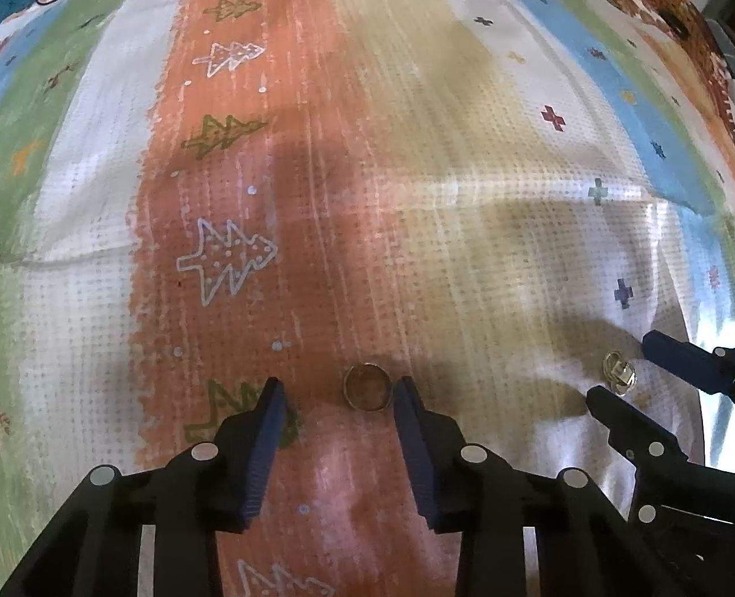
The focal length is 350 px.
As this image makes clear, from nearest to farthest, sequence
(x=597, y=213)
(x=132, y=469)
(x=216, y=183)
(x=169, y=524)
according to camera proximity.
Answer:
(x=169, y=524)
(x=132, y=469)
(x=216, y=183)
(x=597, y=213)

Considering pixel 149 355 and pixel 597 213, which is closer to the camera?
pixel 149 355

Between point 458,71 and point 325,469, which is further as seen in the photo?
point 458,71

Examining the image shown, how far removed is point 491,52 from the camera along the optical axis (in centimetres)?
18.7

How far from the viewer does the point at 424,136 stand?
0.507ft

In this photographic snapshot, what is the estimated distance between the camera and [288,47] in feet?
0.542

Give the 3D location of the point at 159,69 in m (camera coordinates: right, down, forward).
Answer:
(-0.120, -0.138, 0.149)

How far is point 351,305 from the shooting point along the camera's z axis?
0.131 meters

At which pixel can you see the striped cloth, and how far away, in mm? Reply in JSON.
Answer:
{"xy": [390, 154], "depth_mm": 149}

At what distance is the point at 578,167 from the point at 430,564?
209 mm

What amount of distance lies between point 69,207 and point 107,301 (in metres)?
0.059

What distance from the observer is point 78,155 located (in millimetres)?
127

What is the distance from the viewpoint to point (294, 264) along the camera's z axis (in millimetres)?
133

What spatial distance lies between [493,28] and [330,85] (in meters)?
0.162

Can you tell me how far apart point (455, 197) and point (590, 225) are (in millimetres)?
79

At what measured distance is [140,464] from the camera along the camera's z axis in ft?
0.324

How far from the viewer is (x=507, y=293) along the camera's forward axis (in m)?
0.140

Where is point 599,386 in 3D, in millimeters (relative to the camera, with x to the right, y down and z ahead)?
(105, 39, 129)
